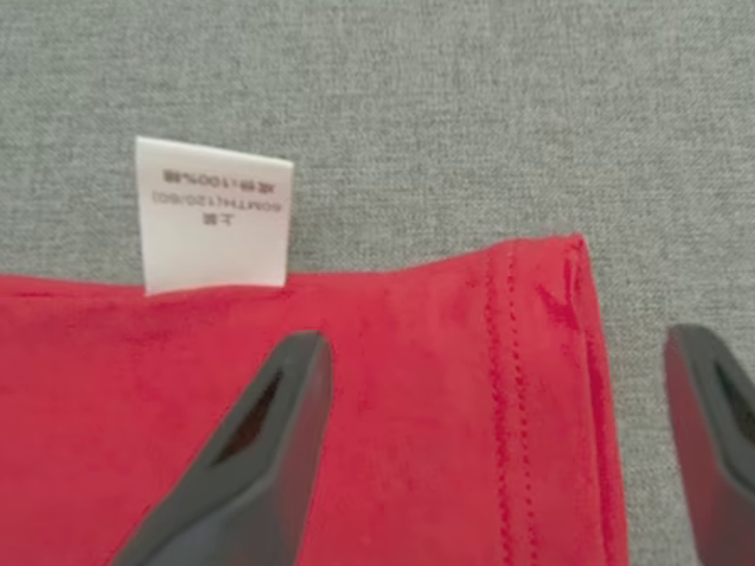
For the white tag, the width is 2.6 cm.
